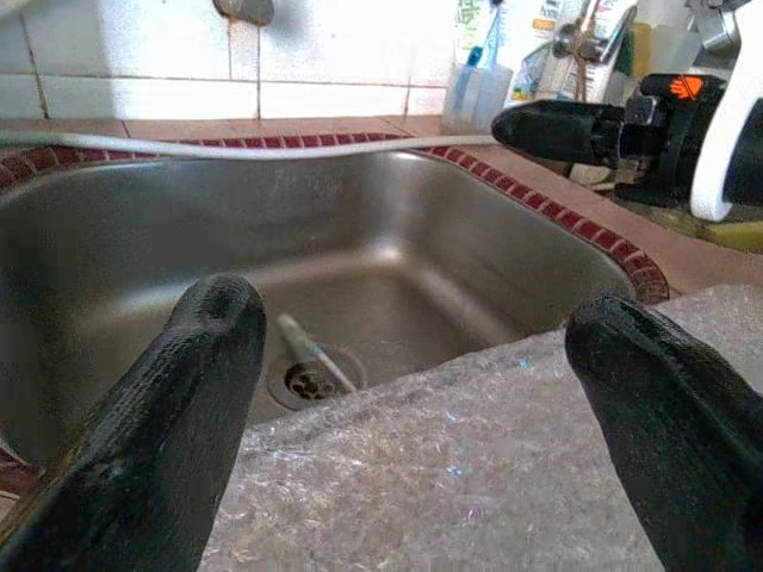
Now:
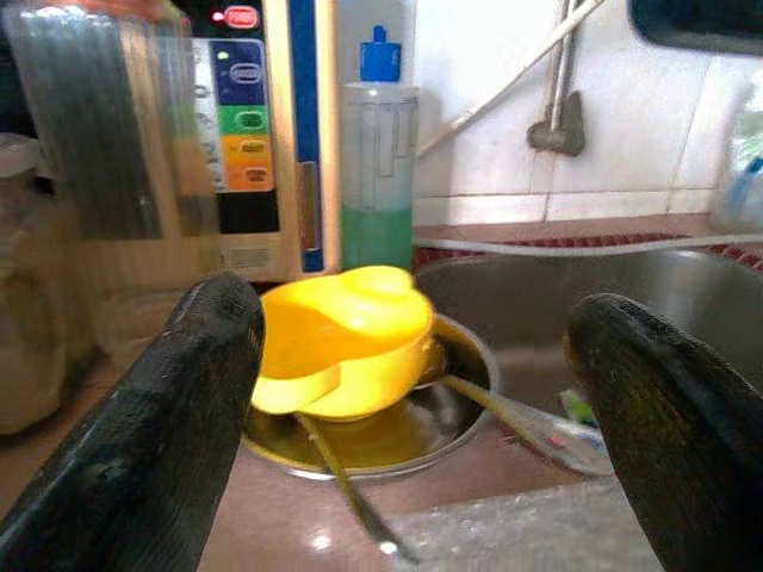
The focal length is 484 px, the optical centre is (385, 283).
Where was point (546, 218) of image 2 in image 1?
[260, 115]
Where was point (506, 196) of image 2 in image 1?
[197, 81]
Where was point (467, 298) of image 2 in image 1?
[138, 215]
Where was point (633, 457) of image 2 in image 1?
on the gripper
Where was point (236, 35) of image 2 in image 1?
out of view
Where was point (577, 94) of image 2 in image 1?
out of view
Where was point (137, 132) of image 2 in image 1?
out of view
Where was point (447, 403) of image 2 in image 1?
out of view
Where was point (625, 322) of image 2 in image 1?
on the gripper
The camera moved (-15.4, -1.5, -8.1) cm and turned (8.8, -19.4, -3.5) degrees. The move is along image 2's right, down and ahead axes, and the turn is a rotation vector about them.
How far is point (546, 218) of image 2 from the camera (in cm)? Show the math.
Match in image 1: (260, 115)
Lens distortion: small
Corrected for the turn = (260, 115) rotated by (-8.8, 19.4, 3.5) degrees = (436, 196)
Disparity in x = 436 - 546 = -110 px
Pixels from centre = 436 - 385 = 51 px
Depth = (focal length * move right - pixels from centre * move ahead) / disparity = (484 * (-15.4) - 51 * (-8.1)) / (-110) = (-7453.6 - (-413.1)) / (-110) = -7040.5 / (-110) = 64.0 cm
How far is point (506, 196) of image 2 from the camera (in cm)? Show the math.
Match in image 1: (197, 81)
Lens distortion: small
Corrected for the turn = (197, 81) rotated by (-8.8, 19.4, 3.5) degrees = (383, 169)
Disparity in x = 383 - 506 = -123 px
Pixels from centre = 383 - 385 = -2 px
Depth = (focal length * move right - pixels from centre * move ahead) / disparity = (484 * (-15.4) - (-2) * (-8.1)) / (-123) = (-7453.6 - 16.2) / (-123) = -7469.8 / (-123) = 60.7 cm
